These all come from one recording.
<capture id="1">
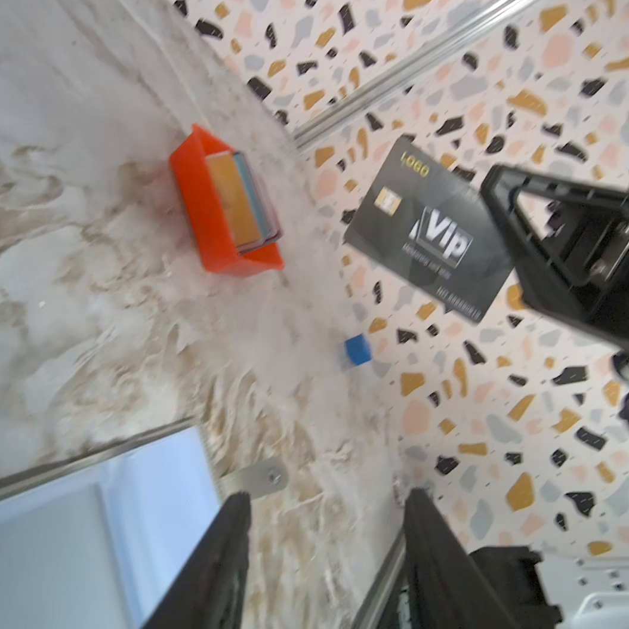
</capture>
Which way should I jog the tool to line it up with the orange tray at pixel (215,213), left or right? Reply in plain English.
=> Relative to my fingers, the orange tray at pixel (215,213) is on my left.
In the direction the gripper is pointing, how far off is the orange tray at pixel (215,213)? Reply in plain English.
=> The forward distance from the fingertips along the gripper's pointing direction to the orange tray at pixel (215,213) is 11.0 inches.
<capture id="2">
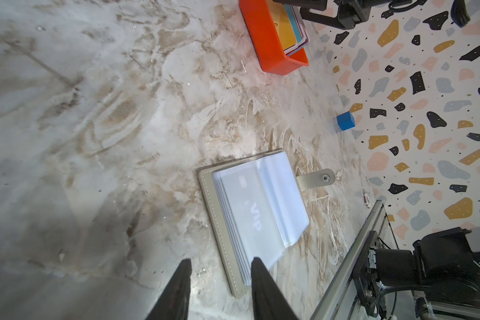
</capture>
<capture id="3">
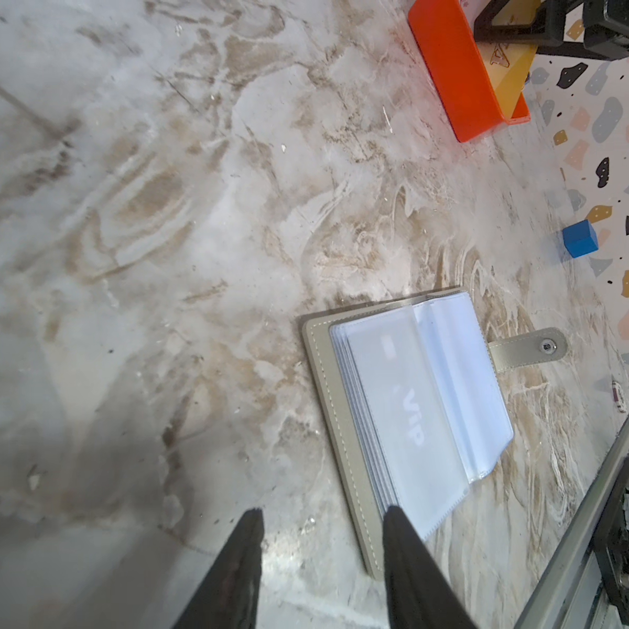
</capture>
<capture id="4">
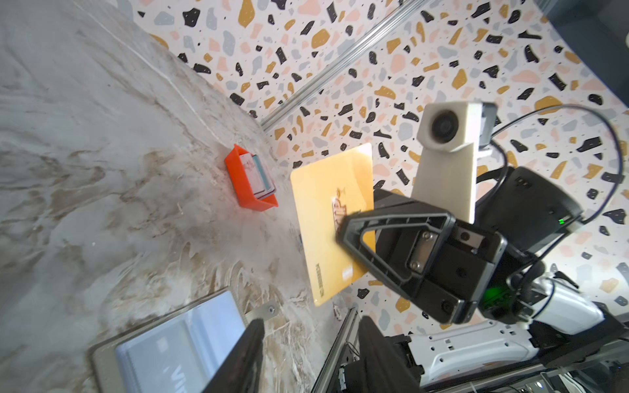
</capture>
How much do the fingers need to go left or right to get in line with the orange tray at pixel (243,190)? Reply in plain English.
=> The left/right gap between the gripper fingers and the orange tray at pixel (243,190) measures 5.0 inches left.
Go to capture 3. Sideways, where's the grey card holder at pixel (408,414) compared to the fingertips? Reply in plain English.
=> With respect to the gripper tips, the lateral displacement of the grey card holder at pixel (408,414) is 1.7 inches right.
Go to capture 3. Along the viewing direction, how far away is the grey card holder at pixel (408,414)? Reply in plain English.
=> The distance between the lens and the grey card holder at pixel (408,414) is 6.6 inches.
